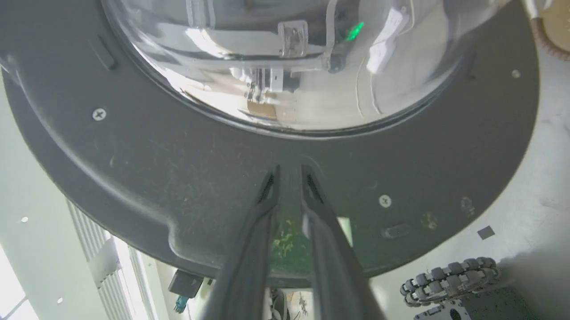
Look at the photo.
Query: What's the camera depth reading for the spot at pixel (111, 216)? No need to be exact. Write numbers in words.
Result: twelve centimetres
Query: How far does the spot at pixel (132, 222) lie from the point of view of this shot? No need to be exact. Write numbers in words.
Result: twelve centimetres
